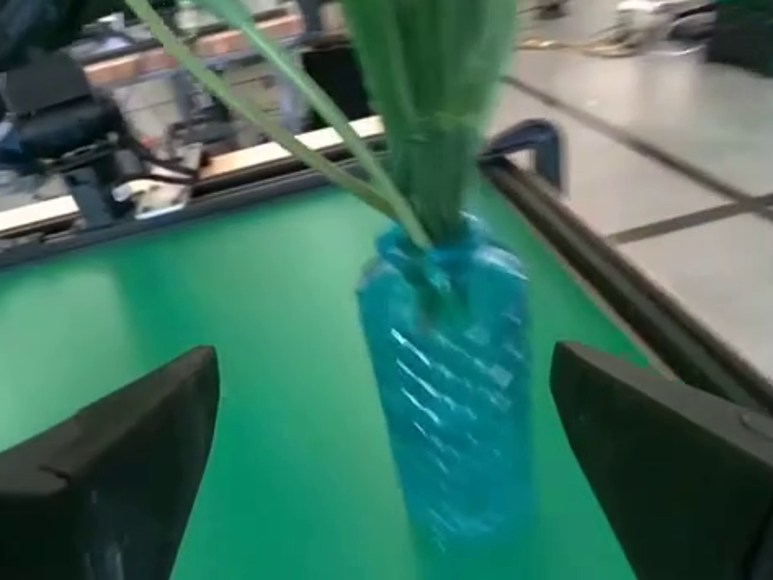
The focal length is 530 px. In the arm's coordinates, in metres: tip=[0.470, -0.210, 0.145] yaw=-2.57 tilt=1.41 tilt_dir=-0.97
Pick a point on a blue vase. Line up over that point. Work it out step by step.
Blue vase: pixel (445, 384)
Where the gripper would land: below the picture
Error right in the picture ≈ 0.019 m
Error up in the picture ≈ 0.053 m
Picture right, in the arm's axes = (cos(yaw), sin(yaw)) = (cos(-2.57), sin(-2.57)) = (-0.841, -0.541)
Picture up, in the arm's axes = (-sin(yaw), cos(yaw)) = (0.541, -0.841)
Move = error right × picture right + error up × picture up = 0.019 × (-0.841, -0.541) + 0.053 × (0.541, -0.841) = (0.013, -0.055) m
Target = tip + move = (0.470, -0.210) + (0.013, -0.055) = (0.483, -0.265) m
Length of the move = √(0.013² + (-0.055)²) = 0.057 m
Lined up before moving (within 0.02 m)? 0.057 ≥ 0.02, so no
